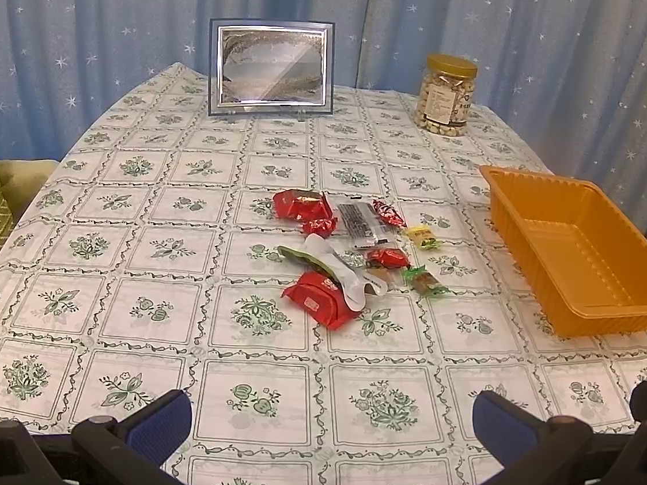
how wide the red packet at x=313, y=292 is, in inches? Leave out the unit.

1.4

Say which is nearer to the lens: the red packet at x=313, y=292 or the orange plastic tray.

red packet

how long is the thing, the red packet at x=313, y=292
[inches] Leave out the unit.

2.3

Compute the depth of the gold-lidded jar in camera coordinates. [inches] Leave out the unit.

27.2

